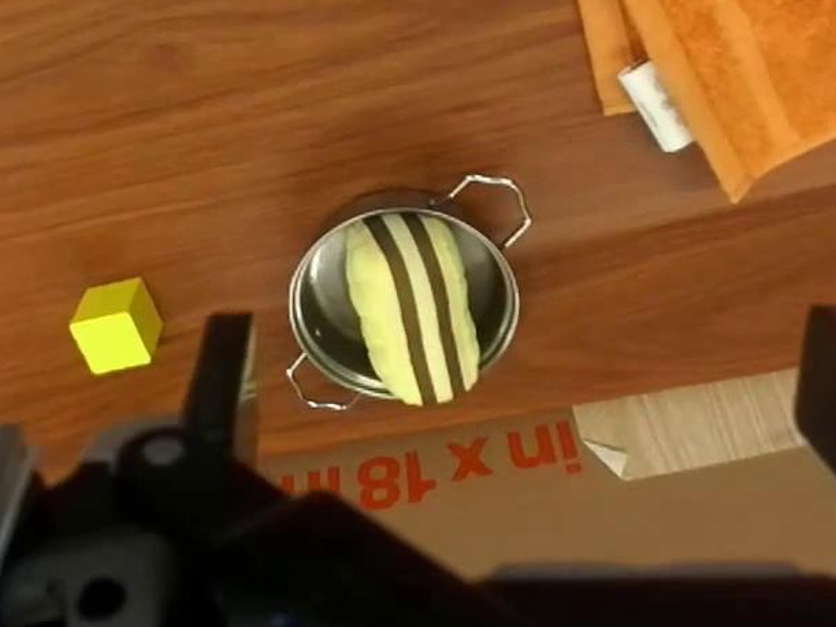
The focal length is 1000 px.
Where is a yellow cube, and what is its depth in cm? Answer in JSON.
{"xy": [116, 326], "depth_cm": 45.3}
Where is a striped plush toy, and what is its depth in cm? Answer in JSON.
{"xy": [413, 311], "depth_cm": 40.7}
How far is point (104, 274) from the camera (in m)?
0.476
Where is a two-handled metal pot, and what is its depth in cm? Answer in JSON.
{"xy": [322, 289], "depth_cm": 46.3}
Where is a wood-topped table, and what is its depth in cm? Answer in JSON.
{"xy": [134, 88], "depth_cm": 42.5}
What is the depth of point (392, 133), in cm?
43.3
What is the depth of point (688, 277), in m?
0.465
